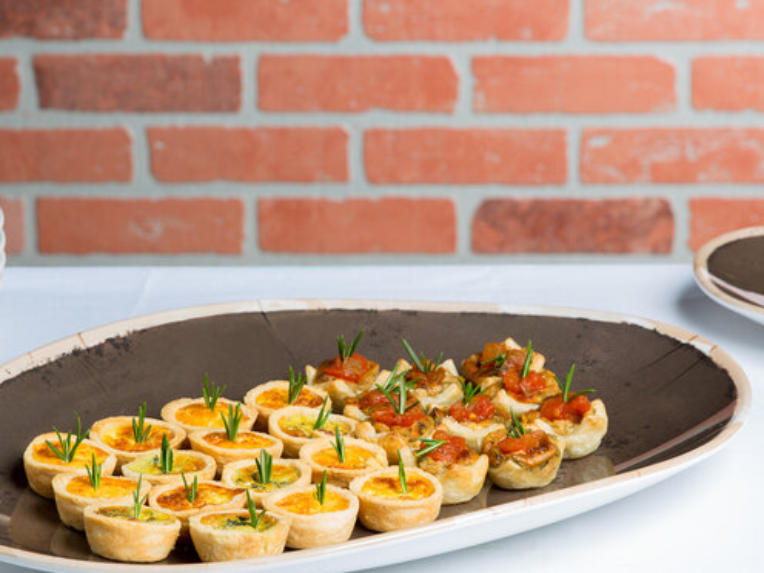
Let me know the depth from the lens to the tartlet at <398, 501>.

Approx. 0.969 m

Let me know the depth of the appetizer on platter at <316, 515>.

Approx. 0.946 m

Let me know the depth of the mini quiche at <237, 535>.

Approx. 0.919 m

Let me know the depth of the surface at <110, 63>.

Approx. 1.886 m

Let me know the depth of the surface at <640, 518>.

Approx. 0.998 m

